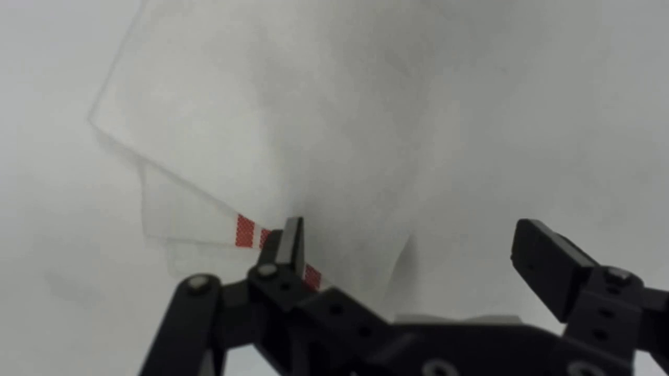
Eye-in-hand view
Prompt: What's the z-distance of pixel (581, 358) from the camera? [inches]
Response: 3.0 inches

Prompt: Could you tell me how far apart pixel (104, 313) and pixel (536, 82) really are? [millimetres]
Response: 297 millimetres

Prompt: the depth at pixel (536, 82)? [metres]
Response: 0.203 metres

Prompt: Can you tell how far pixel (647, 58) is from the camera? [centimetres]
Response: 19.7 centimetres

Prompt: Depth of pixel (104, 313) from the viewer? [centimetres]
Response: 25.3 centimetres

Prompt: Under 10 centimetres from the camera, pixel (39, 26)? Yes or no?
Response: no

